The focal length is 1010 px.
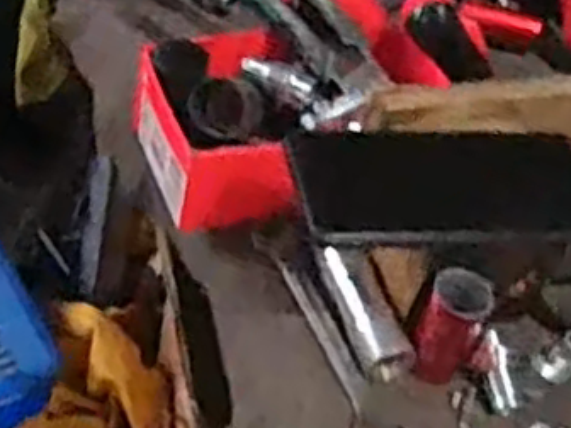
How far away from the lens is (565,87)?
0.60 metres

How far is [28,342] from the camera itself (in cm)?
97.6

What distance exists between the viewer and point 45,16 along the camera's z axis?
31.30 inches

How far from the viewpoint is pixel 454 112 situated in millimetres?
565

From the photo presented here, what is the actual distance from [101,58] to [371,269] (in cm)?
27.5

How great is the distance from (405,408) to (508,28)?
361 millimetres

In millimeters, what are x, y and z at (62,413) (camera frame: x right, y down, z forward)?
(-201, 179, 913)

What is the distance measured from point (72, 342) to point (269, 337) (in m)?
0.40

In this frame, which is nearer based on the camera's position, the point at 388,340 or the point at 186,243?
the point at 388,340

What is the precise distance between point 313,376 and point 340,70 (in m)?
0.21

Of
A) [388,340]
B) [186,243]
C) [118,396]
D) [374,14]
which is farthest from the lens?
[118,396]

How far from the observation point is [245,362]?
565mm

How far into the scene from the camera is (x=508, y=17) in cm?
77.8

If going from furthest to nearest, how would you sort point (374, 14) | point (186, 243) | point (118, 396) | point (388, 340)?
point (118, 396) → point (374, 14) → point (186, 243) → point (388, 340)

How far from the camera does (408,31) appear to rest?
65.8cm

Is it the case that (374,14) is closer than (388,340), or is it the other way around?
(388,340)

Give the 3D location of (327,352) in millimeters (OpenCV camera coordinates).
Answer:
(22, 73, 549)

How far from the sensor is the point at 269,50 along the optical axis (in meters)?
0.64

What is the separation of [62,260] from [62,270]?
13 millimetres

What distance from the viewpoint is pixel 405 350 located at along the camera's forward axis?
1.758ft

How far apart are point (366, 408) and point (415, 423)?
0.03 m

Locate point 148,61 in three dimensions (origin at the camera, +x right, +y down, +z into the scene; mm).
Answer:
(-83, -93, 609)

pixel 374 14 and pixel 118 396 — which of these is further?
pixel 118 396
